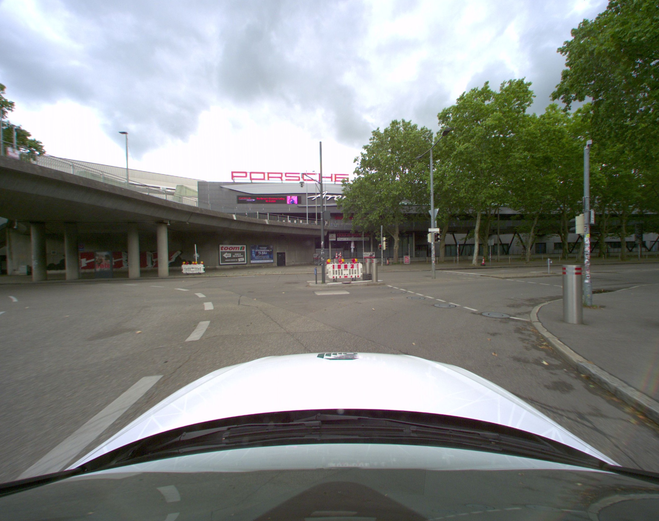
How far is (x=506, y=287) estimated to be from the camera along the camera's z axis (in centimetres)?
1188

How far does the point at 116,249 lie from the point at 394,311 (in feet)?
122

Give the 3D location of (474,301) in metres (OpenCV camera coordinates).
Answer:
(4.85, 1.45, 8.53)

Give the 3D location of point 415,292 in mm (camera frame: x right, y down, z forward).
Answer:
(3512, 1433, 10694)

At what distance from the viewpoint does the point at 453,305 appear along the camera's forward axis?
795 cm

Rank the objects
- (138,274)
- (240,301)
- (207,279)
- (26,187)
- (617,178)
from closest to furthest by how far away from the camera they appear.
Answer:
(240,301) < (26,187) < (207,279) < (138,274) < (617,178)

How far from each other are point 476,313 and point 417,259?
3658cm

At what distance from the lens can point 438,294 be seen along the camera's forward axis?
9.89m

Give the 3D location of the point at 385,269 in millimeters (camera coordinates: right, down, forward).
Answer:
(5677, 1157, 27181)

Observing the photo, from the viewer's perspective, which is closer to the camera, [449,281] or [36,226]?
[449,281]

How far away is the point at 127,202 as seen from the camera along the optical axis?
18424 millimetres

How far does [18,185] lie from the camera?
13.3 metres

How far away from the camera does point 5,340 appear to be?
490 centimetres

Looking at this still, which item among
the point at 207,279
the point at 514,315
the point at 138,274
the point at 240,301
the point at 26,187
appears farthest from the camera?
the point at 138,274

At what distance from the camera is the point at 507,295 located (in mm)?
9704

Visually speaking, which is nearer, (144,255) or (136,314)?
(136,314)

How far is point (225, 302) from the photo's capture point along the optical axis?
28.6ft

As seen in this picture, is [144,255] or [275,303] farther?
[144,255]

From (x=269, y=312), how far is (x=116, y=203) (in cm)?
1851

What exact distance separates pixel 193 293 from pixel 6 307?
18.7 ft

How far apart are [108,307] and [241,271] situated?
68.5ft

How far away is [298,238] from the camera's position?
4117 cm

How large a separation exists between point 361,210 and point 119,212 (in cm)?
2537
